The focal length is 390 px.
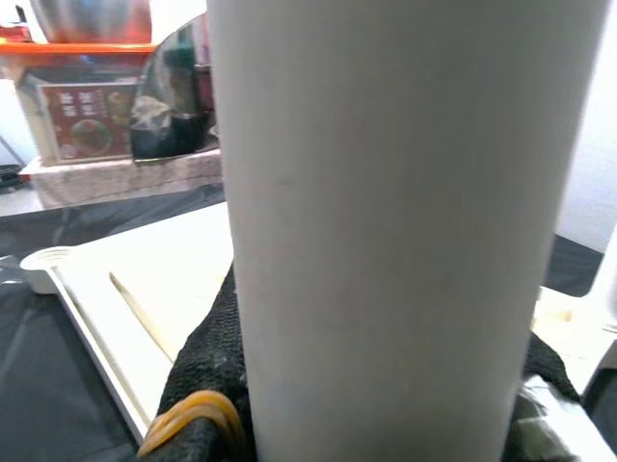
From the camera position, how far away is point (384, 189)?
4.7 cm

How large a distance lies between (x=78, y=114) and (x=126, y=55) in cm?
18.9

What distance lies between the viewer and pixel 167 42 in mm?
993

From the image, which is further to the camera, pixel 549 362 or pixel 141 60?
pixel 141 60

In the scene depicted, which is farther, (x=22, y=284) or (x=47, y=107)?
(x=47, y=107)

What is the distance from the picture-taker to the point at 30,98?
36.46 inches

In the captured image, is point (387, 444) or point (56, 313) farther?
point (56, 313)

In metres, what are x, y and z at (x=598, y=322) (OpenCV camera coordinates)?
(0.242, 0.081, 0.328)

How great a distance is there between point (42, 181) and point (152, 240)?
0.660m

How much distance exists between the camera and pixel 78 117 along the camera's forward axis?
3.166 feet

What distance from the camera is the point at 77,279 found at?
400 millimetres

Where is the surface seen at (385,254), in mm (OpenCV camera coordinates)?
(10, 4, 50)

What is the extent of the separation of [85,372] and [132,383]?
9.4 cm

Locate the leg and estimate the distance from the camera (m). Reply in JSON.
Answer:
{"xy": [387, 193], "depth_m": 0.047}

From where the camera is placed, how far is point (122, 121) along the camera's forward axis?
1004mm

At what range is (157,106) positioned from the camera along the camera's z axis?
1022mm

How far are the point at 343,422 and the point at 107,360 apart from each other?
30.6 cm

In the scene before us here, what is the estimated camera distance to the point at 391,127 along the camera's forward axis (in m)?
0.045
